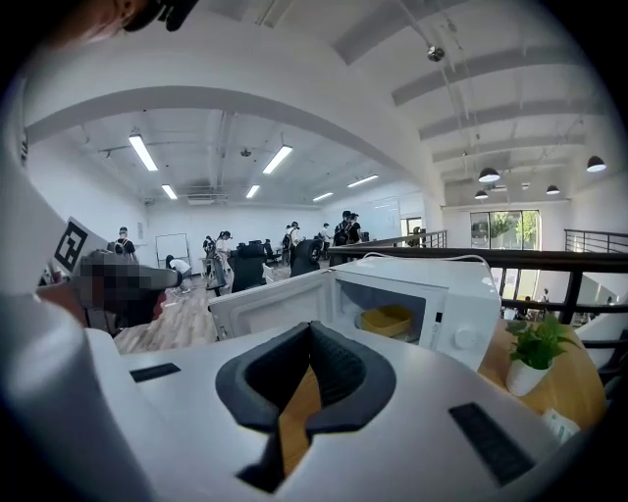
the surface at column 298, row 253 ↔ the yellow container at pixel column 388, row 319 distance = 76.8 centimetres
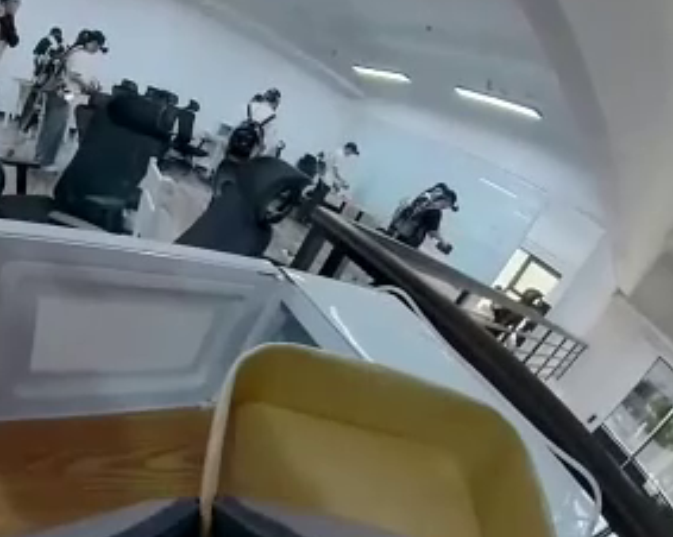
the yellow container at pixel column 405, row 450 ↔ the surface at column 63, row 205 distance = 199.7 centimetres
